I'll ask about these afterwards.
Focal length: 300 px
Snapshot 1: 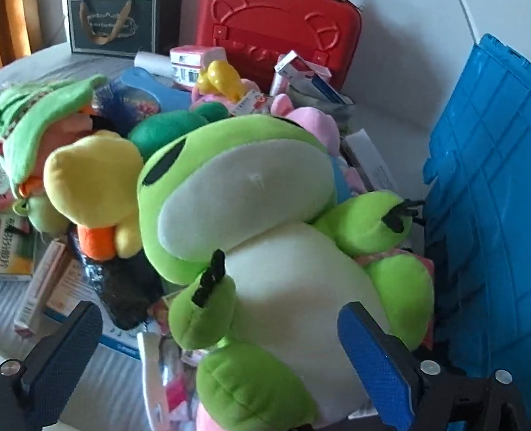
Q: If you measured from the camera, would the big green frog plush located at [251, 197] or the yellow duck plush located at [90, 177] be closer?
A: The big green frog plush.
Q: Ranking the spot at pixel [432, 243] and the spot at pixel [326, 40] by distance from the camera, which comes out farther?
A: The spot at pixel [326, 40].
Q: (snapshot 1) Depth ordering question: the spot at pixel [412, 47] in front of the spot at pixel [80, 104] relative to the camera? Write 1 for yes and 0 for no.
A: 0
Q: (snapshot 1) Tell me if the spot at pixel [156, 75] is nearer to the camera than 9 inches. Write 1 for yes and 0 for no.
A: 0
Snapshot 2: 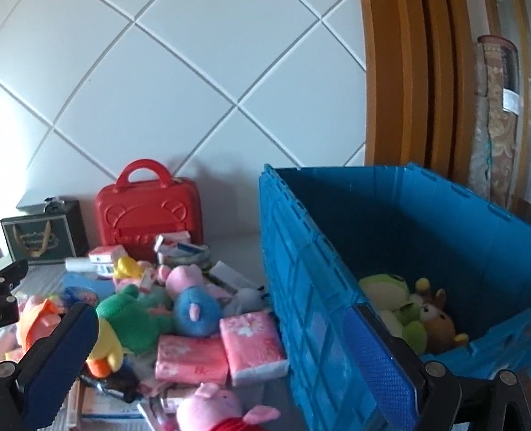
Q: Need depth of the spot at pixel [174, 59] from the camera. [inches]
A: 30.7 inches.
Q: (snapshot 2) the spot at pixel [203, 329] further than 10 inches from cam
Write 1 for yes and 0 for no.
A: 1
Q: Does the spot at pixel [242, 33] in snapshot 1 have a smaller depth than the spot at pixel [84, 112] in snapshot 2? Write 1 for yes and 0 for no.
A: 1
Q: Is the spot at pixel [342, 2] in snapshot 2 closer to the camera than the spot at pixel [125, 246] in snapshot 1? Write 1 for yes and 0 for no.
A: 0
